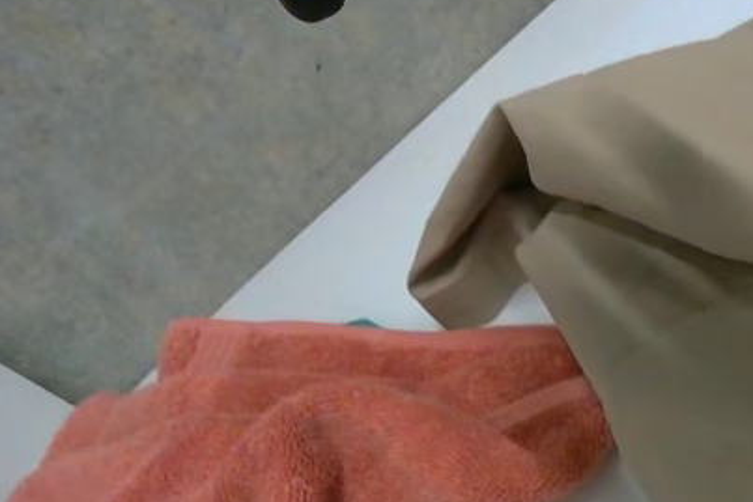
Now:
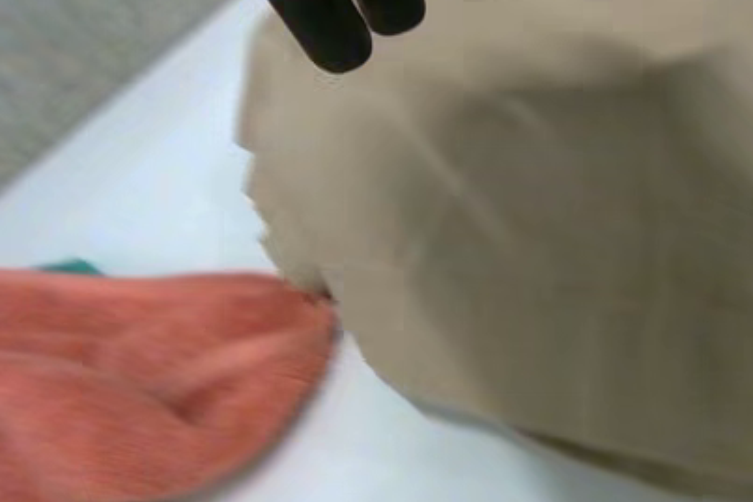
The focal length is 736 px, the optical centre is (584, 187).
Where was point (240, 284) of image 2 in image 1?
[538, 334]
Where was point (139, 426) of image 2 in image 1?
[490, 450]
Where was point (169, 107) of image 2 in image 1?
[408, 188]
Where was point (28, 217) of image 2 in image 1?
[293, 286]
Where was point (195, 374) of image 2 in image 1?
[521, 409]
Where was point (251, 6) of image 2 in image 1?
[469, 98]
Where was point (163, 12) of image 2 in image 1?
[394, 106]
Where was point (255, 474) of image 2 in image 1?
[582, 500]
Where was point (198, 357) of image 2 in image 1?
[518, 395]
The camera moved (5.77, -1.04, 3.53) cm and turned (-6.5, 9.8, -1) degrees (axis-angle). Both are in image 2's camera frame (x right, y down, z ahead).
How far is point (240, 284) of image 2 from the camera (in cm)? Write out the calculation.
Same point in image 1: (538, 334)
Lens distortion: small
With the camera's turn undone = (538, 334) rotated by (6.5, -9.8, 1) degrees = (409, 249)
Shift in x = 409 − 240 = 169 px
Pixels from centre = 409 − 584 = -175 px
Depth = (focal length × move right − pixels from centre × move ahead) ÷ shift = (736 × 5.77 − (-175) × 3.53) ÷ 169 = (4246.72 − (-617.75)) ÷ 169 = 4864.47 ÷ 169 = 28.8 cm
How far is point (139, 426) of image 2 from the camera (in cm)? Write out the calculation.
Same point in image 1: (490, 450)
Lens distortion: small
With the camera's turn undone = (490, 450) rotated by (6.5, -9.8, 1) degrees = (359, 364)
Shift in x = 359 − 139 = 220 px
Pixels from centre = 359 − 584 = -225 px
Depth = (focal length × move right − pixels from centre × move ahead) ÷ shift = (736 × 5.77 − (-225) × 3.53) ÷ 220 = (4246.72 − (-794.25)) ÷ 220 = 5040.97 ÷ 220 = 22.9 cm
